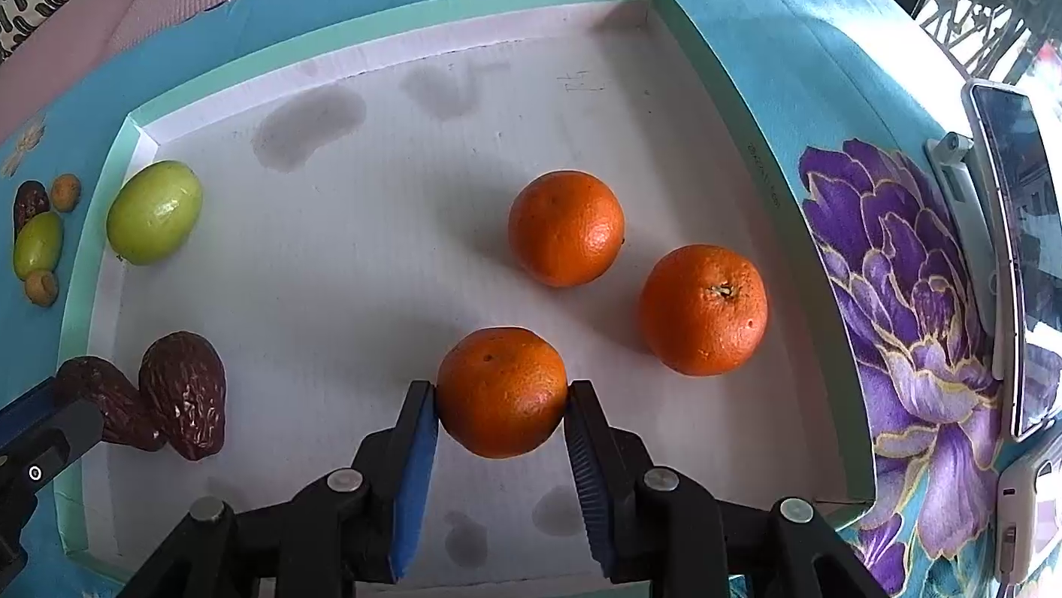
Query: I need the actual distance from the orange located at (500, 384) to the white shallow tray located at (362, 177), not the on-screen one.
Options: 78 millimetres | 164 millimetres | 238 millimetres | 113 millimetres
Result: 113 millimetres
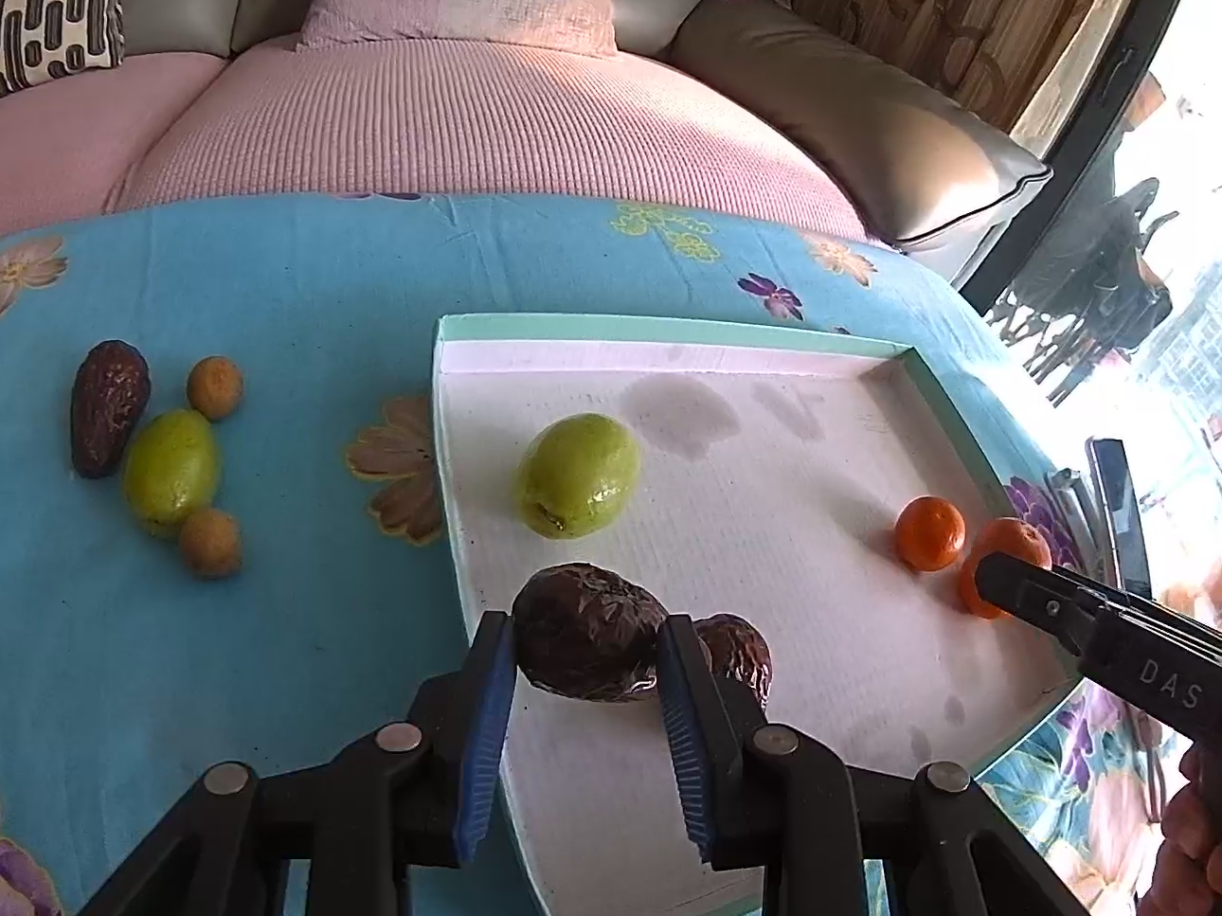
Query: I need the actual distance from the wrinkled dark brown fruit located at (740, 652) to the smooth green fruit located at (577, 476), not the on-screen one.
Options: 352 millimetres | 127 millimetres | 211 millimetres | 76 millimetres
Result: 76 millimetres
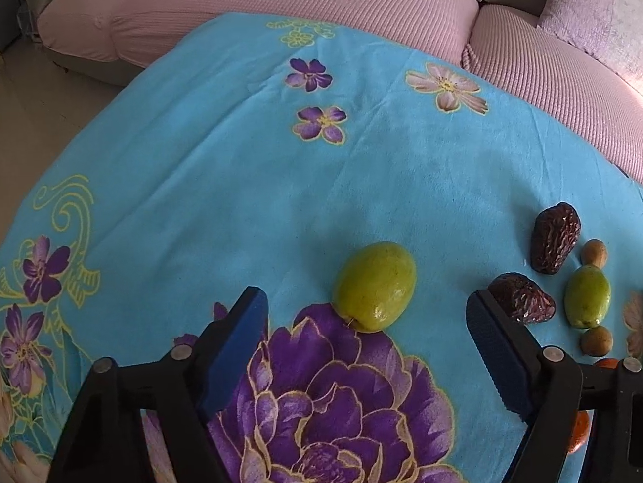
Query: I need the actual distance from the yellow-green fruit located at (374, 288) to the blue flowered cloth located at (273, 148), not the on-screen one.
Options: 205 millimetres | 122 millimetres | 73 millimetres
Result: 122 millimetres
